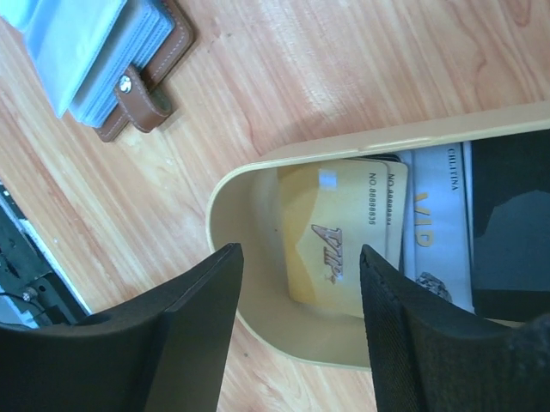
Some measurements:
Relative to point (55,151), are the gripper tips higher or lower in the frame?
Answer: lower
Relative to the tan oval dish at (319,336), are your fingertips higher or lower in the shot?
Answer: higher
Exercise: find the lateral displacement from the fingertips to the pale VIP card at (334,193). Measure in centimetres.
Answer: right by 1.6 cm
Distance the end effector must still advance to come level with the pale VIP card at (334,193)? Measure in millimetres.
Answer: about 33 mm
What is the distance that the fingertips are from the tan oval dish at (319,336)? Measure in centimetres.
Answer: about 6.5 cm
